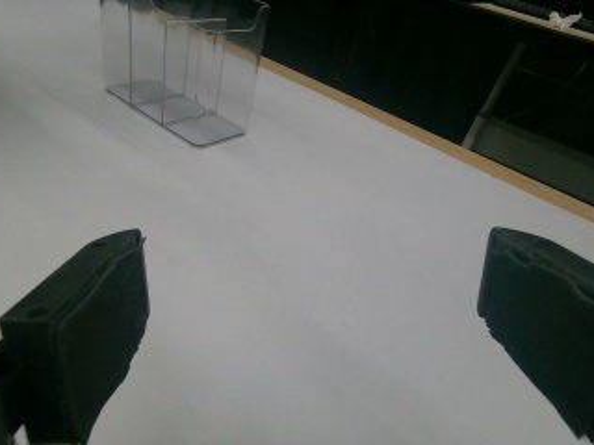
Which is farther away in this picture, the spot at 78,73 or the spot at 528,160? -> the spot at 528,160
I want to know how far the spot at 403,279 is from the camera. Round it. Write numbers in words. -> twenty-four centimetres
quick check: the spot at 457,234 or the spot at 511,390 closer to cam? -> the spot at 511,390
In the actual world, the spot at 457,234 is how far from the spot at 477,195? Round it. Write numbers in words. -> eight centimetres
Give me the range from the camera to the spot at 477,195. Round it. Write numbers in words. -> thirty-five centimetres
